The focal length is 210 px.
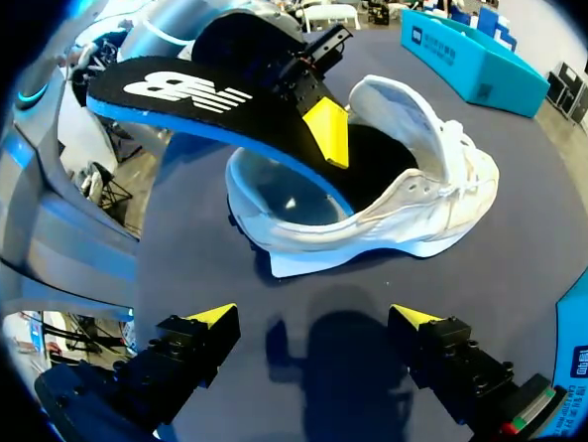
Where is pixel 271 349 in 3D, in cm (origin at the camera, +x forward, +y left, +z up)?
(18.1, 2.6, -12.8)

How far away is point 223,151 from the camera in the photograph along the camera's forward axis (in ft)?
1.04

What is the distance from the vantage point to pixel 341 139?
0.372ft

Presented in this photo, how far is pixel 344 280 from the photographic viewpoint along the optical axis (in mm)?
194

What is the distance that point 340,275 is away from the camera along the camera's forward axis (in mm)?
197

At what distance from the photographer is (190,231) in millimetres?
263

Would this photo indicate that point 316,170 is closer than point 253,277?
Yes

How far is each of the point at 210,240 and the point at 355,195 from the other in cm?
19.5

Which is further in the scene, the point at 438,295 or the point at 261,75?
the point at 438,295

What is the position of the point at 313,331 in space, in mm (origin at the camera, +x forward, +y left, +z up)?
(180, -17, -106)

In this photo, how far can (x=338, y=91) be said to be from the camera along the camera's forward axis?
1.070 feet

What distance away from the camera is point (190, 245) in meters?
0.25

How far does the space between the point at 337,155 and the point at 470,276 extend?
0.20 metres

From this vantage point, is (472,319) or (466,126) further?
(466,126)

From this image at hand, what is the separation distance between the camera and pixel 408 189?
10.4 centimetres

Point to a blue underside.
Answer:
(243, 141)

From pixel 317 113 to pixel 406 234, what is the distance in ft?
0.36

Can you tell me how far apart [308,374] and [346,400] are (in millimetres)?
48
